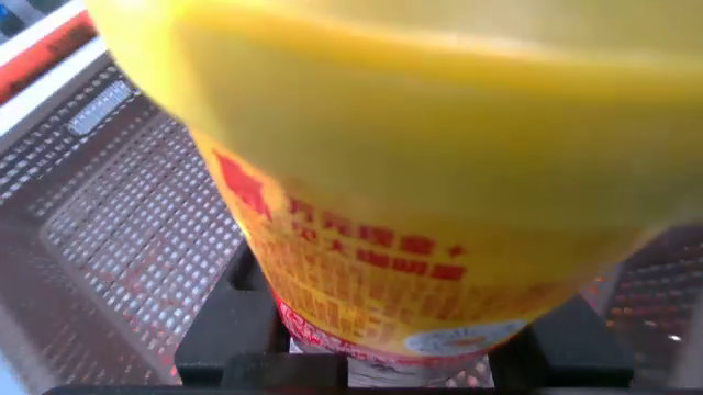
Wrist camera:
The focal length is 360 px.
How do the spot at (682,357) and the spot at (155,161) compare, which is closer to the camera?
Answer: spot at (682,357)
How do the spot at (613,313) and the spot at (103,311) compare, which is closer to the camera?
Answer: spot at (613,313)
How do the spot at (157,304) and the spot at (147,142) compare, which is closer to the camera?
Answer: spot at (157,304)
